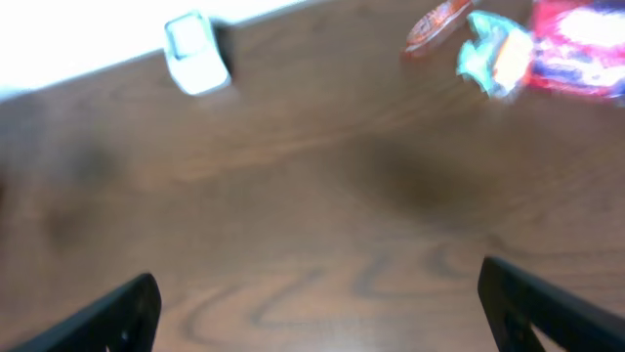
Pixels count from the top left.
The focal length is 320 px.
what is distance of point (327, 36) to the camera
58.0 centimeters
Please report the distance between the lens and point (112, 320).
7.3 centimeters
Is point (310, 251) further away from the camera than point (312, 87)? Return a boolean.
False
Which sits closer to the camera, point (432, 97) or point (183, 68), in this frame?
Point (432, 97)
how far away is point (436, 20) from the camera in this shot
49.2 centimeters
